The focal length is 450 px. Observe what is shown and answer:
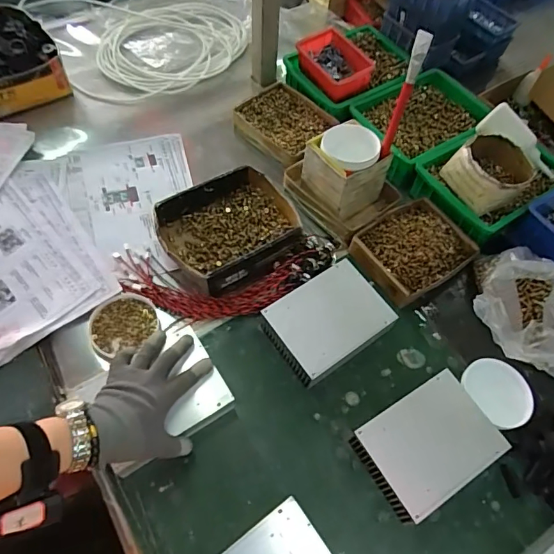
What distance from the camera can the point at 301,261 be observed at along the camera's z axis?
709 millimetres

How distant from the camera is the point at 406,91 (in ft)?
2.12

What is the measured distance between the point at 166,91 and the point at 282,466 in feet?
2.58

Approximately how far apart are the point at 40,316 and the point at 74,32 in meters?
0.78

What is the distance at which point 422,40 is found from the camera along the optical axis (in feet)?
1.88

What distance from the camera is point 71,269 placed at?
0.72 meters

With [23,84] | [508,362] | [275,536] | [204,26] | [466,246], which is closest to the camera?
[275,536]

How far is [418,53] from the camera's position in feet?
1.93

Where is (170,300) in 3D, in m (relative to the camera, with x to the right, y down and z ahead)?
(-0.164, 0.036, 0.702)

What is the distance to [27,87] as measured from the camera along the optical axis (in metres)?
0.88

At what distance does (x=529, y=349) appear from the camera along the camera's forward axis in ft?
1.79

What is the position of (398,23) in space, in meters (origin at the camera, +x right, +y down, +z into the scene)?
(0.242, -0.505, 0.895)

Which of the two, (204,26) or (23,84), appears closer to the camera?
(23,84)

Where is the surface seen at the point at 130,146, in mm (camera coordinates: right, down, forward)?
(-286, -254, 878)

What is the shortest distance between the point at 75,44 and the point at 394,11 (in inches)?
30.40

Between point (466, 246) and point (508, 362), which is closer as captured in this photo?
point (508, 362)

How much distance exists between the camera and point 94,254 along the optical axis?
726 millimetres

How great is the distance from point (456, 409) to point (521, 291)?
9.68 inches

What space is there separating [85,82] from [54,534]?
3.082ft

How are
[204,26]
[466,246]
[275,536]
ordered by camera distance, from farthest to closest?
[204,26] > [466,246] > [275,536]

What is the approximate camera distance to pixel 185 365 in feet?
1.95

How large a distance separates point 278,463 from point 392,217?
1.403 ft

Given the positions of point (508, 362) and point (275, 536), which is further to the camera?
point (508, 362)
